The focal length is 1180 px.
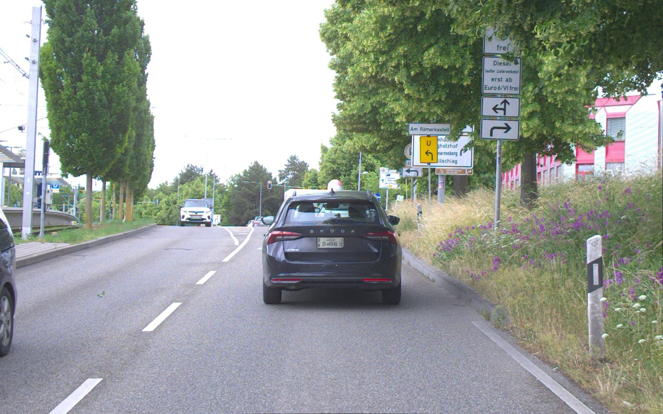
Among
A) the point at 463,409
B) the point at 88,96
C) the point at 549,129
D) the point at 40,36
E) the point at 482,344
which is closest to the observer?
the point at 463,409

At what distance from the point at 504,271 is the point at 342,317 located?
2466 mm

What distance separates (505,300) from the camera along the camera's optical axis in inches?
540

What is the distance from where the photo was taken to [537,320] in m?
12.3

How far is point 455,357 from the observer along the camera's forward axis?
10.5m

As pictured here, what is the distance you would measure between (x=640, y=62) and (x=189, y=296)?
7.14 m

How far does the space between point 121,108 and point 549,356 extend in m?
33.4

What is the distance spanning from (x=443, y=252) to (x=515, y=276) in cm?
748

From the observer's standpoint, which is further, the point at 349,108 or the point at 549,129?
the point at 349,108

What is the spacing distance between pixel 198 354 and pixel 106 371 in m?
1.20

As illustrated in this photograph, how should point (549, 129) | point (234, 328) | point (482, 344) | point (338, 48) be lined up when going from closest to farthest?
point (482, 344) < point (234, 328) < point (549, 129) < point (338, 48)

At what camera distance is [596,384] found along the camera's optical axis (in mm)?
8906

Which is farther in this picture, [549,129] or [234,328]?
[549,129]

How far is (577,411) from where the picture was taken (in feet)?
26.6

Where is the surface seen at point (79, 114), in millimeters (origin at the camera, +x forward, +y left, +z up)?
(41751, 8816, 3088)

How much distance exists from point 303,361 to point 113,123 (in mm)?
32522

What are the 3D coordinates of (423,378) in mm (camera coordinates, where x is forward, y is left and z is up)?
(9457, -752, -1396)

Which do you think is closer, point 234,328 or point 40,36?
point 234,328

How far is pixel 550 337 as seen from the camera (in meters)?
11.0

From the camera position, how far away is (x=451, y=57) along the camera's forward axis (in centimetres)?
2632

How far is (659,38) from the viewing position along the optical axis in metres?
14.4

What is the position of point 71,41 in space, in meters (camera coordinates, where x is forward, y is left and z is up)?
(41.94, 9.14, 5.67)

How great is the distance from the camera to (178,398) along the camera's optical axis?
853 cm
